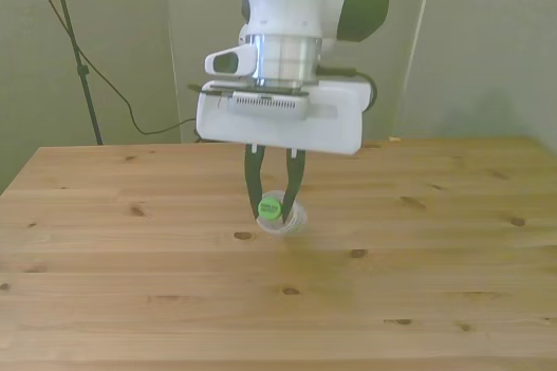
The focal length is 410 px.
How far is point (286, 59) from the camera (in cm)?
44.3
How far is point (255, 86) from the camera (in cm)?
48.4
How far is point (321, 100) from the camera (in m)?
0.466
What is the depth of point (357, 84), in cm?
45.9
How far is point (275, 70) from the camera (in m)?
0.448
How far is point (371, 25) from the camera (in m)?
0.513
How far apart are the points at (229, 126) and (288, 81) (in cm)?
9.0
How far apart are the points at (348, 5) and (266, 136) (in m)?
0.187
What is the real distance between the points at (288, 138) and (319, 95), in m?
0.061
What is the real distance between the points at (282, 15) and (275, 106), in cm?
10.1
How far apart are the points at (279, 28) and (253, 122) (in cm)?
11.3
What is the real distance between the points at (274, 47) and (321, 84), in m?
0.068
